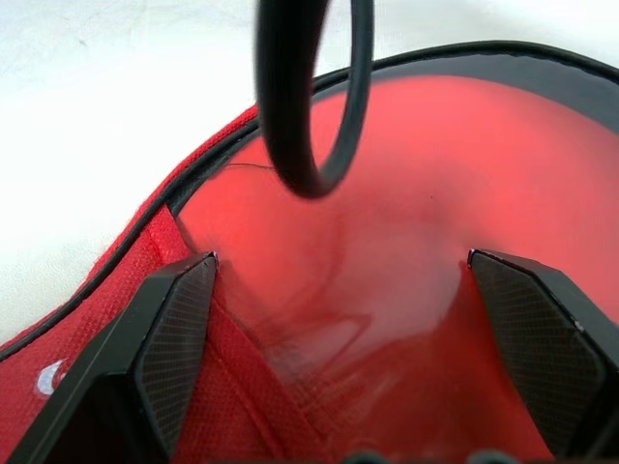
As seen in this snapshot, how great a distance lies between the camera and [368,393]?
0.286ft

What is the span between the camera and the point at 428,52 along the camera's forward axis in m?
0.153

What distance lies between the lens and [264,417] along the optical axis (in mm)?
81

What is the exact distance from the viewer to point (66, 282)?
0.111 meters

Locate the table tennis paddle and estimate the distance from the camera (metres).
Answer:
(407, 223), 0.107 metres

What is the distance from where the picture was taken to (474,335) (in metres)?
0.093

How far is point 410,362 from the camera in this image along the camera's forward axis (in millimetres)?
91

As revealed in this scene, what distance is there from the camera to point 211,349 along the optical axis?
9.1 cm

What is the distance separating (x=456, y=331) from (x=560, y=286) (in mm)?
29

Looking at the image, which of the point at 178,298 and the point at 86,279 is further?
the point at 86,279

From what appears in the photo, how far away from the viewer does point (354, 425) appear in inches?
3.29

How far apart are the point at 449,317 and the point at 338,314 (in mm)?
28

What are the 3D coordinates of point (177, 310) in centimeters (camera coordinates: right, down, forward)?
(-2.4, 1.5, 7.3)

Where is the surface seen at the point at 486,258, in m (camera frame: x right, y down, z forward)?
(0.044, 0.007, 0.092)

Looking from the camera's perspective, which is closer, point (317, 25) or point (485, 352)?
point (317, 25)

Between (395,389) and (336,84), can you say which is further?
(336,84)

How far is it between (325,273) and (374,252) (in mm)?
15

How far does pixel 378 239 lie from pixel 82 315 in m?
0.078
